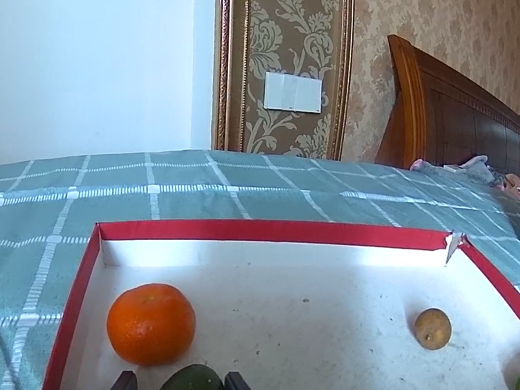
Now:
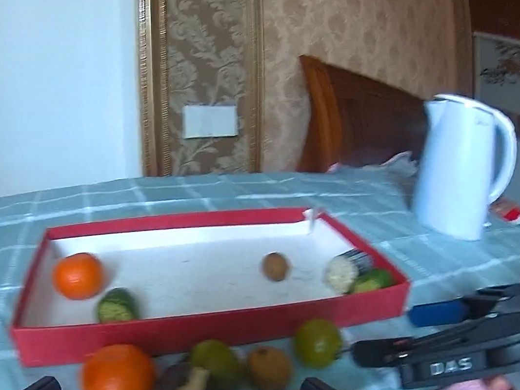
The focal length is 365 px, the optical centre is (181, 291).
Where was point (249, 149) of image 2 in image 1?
[330, 130]
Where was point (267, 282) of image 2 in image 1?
[418, 352]
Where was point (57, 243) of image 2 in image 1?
[112, 244]
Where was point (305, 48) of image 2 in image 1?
[394, 28]
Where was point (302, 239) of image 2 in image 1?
[439, 275]
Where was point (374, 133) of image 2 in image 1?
[456, 130]
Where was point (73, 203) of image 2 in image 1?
[133, 177]
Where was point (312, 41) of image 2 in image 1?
[401, 22]
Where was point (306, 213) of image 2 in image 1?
[447, 241]
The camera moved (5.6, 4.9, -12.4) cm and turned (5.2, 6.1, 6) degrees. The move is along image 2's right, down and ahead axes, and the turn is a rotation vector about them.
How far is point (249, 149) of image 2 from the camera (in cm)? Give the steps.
In image 1: (330, 130)
Lens distortion: too large to triangulate
Depth by eye ≈ 103.0 cm
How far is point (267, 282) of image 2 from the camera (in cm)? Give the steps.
In image 1: (418, 352)
Lens distortion: too large to triangulate
Depth by eye ≈ 32.9 cm
